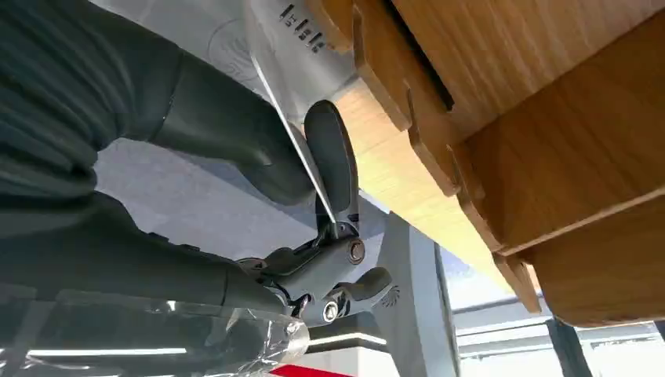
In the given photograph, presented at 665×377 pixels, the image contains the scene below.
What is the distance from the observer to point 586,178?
9.6 centimetres

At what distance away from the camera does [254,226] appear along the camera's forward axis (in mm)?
1908

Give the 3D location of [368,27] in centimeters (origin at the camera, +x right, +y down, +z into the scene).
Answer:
(1.0, -4.7, 9.7)

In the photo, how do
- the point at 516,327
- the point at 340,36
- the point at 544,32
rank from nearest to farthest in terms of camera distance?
the point at 340,36
the point at 544,32
the point at 516,327

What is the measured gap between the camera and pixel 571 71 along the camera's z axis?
113mm

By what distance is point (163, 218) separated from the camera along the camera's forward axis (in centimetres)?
182.7

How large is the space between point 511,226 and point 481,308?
3.57 meters

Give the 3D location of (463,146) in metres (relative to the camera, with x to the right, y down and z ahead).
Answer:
(0.050, -0.017, 0.130)

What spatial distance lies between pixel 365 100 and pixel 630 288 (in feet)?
0.51

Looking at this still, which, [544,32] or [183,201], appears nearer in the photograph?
[544,32]

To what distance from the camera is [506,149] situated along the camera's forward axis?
0.395ft

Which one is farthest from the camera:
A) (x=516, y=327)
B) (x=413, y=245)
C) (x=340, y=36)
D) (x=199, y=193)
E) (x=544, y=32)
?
(x=516, y=327)

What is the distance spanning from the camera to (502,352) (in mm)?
3176

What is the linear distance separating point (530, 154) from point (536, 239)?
0.03 m

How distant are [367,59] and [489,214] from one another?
0.07 m

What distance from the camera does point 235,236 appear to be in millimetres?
2015

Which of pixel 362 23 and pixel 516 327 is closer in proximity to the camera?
pixel 362 23

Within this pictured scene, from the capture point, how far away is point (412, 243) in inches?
51.52

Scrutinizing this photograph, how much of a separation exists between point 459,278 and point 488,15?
2.69 m

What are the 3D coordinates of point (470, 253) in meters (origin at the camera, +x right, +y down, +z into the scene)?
(0.158, 0.072, 0.391)

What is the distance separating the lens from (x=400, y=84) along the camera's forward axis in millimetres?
100

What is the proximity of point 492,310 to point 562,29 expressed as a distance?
11.698ft
